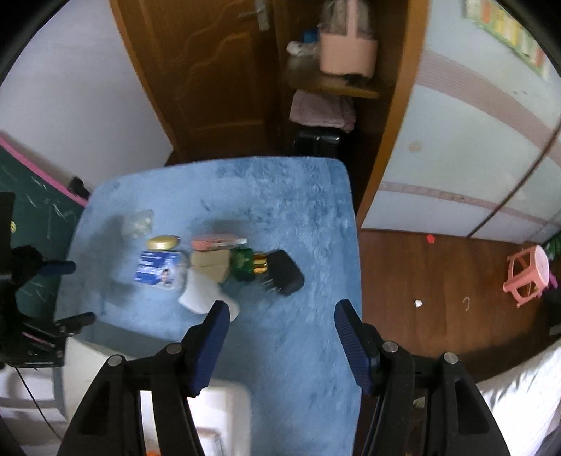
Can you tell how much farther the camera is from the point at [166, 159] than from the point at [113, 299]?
102.7 cm
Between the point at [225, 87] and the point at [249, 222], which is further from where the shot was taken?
The point at [225, 87]
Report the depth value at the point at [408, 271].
89.6 cm
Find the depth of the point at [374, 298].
85.6 cm
